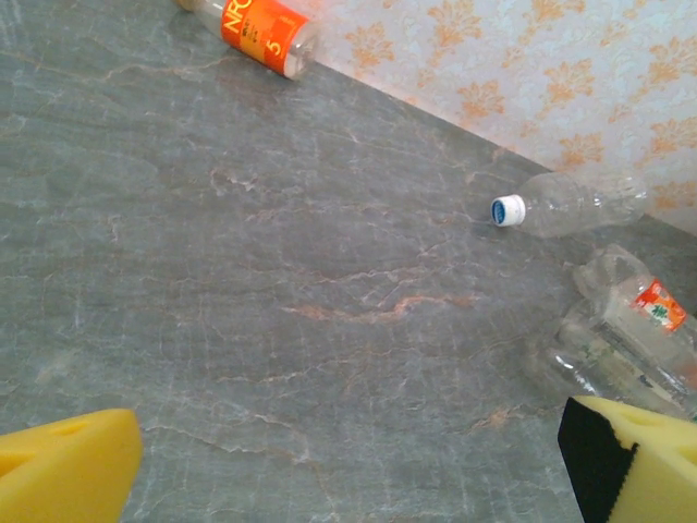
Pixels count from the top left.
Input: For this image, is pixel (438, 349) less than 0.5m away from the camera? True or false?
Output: True
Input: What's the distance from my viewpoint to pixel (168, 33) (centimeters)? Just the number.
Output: 43.0
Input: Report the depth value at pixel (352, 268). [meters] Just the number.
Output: 0.356
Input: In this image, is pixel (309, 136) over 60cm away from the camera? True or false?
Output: False
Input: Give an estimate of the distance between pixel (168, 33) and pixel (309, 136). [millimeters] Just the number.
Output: 181
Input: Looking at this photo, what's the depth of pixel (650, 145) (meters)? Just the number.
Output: 0.499
